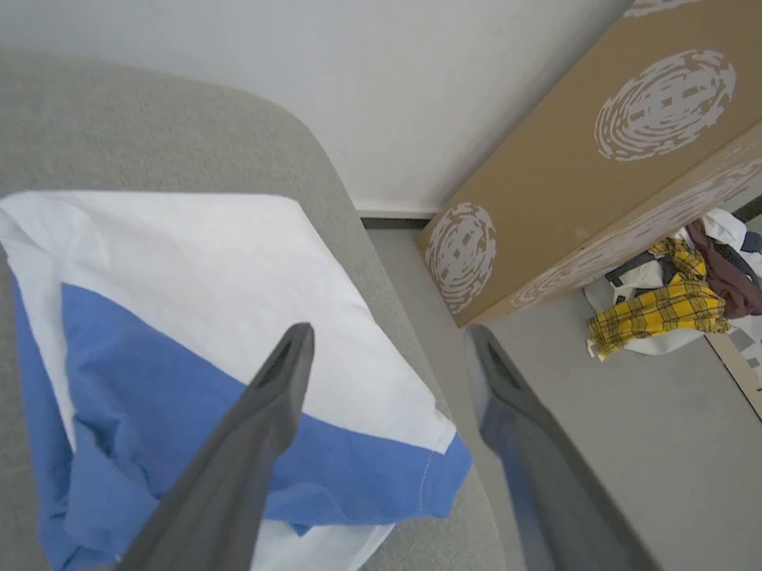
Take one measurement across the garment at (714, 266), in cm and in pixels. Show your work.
Real size ≈ 23.3 cm
Opposite edges: (689, 234), (752, 314)
Size in the image = √((752 - 689)² + (314 - 234)²) = 102 px
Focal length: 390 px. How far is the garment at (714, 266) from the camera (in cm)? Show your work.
Distance = focal length × real size / size in the image = 390 × 23.3 / 102 = 89.1 cm
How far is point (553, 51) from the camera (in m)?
0.601
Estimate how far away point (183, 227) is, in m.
0.241
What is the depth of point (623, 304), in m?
1.016
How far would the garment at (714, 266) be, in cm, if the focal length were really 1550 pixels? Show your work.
Distance = focal length × real size / size in the image = 1550 × 23.3 / 102 = 354.1 cm
